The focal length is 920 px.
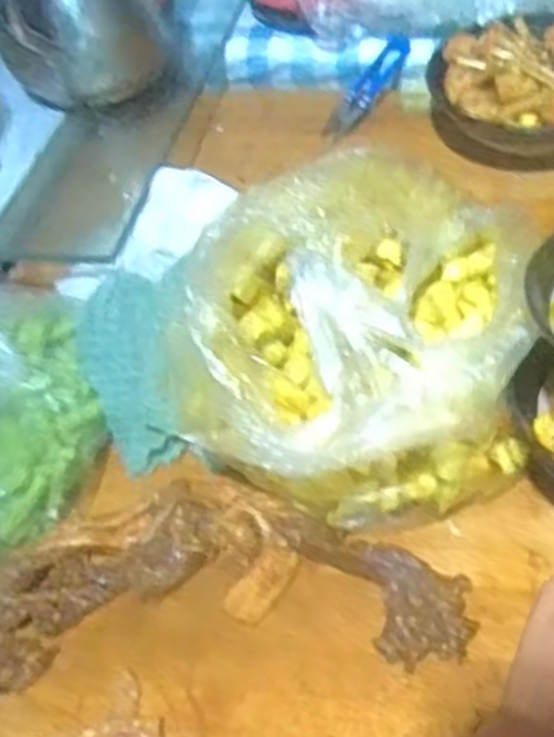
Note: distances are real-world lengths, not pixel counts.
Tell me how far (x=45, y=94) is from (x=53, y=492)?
296 millimetres

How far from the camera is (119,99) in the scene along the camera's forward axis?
24.90 inches

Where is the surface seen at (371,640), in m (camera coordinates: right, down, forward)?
(0.040, 0.113, 0.397)

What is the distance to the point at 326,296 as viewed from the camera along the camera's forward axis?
1.201 feet

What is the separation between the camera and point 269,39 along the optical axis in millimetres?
696

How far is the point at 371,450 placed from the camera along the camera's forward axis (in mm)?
369

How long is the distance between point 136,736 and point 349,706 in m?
0.084

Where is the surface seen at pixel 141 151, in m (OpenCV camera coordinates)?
(-0.088, -0.142, 0.601)

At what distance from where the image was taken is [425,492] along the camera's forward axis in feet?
1.356

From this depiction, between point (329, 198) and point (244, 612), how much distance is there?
199 millimetres

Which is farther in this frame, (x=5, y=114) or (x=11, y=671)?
(x=5, y=114)

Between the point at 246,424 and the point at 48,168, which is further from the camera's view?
the point at 48,168

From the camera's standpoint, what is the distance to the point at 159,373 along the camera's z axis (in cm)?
46.5

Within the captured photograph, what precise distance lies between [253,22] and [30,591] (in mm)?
469

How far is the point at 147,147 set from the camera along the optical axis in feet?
1.976

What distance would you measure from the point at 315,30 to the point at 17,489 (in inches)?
15.86

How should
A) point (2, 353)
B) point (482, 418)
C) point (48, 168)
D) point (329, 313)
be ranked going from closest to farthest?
point (329, 313) → point (482, 418) → point (2, 353) → point (48, 168)

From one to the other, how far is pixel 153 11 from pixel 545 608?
19.15 inches

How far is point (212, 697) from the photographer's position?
0.392m

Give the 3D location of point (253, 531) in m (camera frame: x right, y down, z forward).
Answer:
(-0.010, 0.073, 0.429)

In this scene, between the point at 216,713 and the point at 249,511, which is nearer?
the point at 216,713

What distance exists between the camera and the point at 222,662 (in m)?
0.401

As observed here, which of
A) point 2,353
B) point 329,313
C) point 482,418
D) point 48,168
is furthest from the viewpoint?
point 48,168
